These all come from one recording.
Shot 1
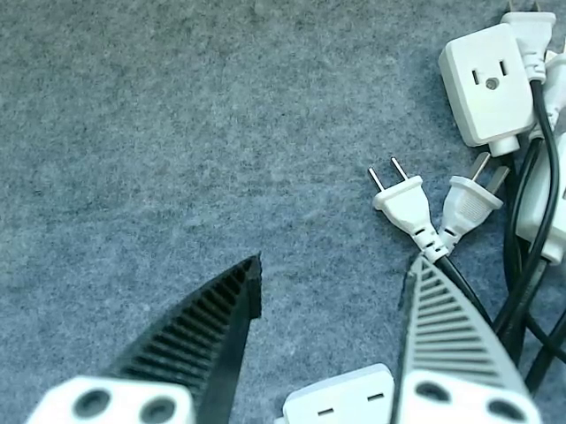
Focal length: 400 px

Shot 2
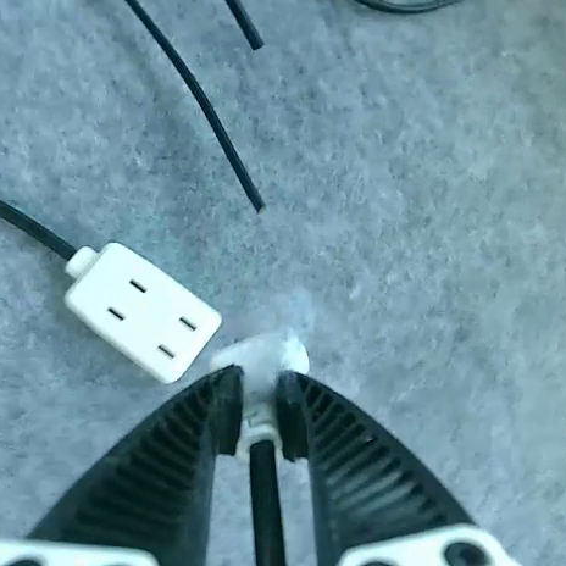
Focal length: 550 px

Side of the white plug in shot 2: left.
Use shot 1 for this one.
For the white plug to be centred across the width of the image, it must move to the left.
